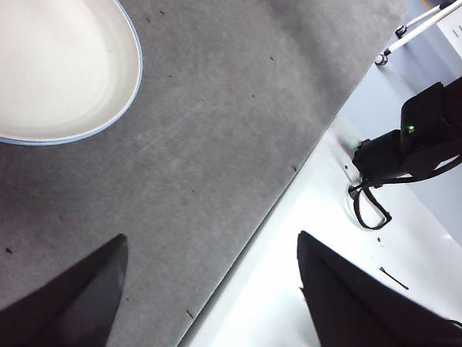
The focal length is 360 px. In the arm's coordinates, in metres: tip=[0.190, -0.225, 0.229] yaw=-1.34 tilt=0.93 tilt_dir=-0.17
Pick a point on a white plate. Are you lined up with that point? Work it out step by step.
White plate: pixel (33, 52)
Going straight down, the gripper lands at: (94, 301)
Offset right in the image ~ -0.087 m
Offset up in the image ~ 0.199 m
Image right, in the arm's axes = (cos(yaw), sin(yaw)) = (cos(-1.34), sin(-1.34)) = (0.229, -0.973)
Image up, in the arm's axes = (-sin(yaw), cos(yaw)) = (0.973, 0.229)
Move = offset right * image right + offset up * image up = -0.087 * (0.229, -0.973) + 0.199 * (0.973, 0.229) = (0.174, 0.130) m
New position = tip + move = (0.190, -0.225) + (0.174, 0.130) = (0.364, -0.095) m
Distance to move = sqrt(0.174**2 + 0.130**2) = 0.217 m
Lined up (within 0.02 m)? 0.217 >= 0.02, so no
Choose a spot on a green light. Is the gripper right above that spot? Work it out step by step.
Green light: pixel (410, 128)
Going straight down, the gripper lands at: (94, 301)
Offset right in the image ~ 0.331 m
Offset up in the image ~ 0.202 m
Image right, in the arm's axes = (cos(yaw), sin(yaw)) = (cos(-1.34), sin(-1.34)) = (0.229, -0.973)
Image up, in the arm's axes = (-sin(yaw), cos(yaw)) = (0.973, 0.229)
Move = offset right * image right + offset up * image up = 0.331 * (0.229, -0.973) + 0.202 * (0.973, 0.229) = (0.272, -0.276) m
New position = tip + move = (0.190, -0.225) + (0.272, -0.276) = (0.462, -0.501) m
Distance to move = sqrt(0.272**2 + (-0.276)**2) = 0.388 m
Lined up (within 0.02 m)? 0.388 >= 0.02, so no
